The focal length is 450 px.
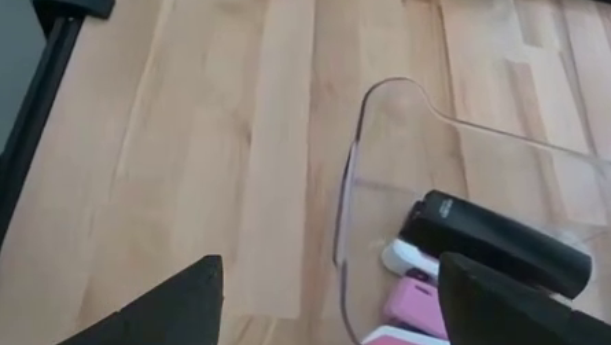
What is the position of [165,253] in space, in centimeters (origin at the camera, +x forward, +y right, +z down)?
(29.6, -9.5, 5.5)

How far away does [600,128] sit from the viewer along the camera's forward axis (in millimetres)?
455

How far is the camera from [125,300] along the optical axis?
0.276m

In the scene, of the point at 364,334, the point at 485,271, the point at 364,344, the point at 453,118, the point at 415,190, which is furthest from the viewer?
the point at 453,118

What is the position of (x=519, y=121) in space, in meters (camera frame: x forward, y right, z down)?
(0.433, 0.205, -0.048)

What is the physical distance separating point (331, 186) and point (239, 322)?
12.6 centimetres

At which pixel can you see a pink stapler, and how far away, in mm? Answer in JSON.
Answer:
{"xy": [420, 316], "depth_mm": 281}

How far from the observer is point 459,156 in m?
0.396

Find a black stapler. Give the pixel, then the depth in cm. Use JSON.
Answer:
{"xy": [503, 245], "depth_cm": 29.8}

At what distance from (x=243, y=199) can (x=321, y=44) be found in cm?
17.9

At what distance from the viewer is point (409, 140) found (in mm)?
391

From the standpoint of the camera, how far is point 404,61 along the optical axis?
43.7cm

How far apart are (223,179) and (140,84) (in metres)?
0.106

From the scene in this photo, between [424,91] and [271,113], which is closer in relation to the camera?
[271,113]

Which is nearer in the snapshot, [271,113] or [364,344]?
[364,344]

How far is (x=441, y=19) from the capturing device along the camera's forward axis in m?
0.479

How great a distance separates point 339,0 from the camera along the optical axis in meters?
0.458

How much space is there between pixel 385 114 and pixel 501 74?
0.150 meters

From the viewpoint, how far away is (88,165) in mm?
314
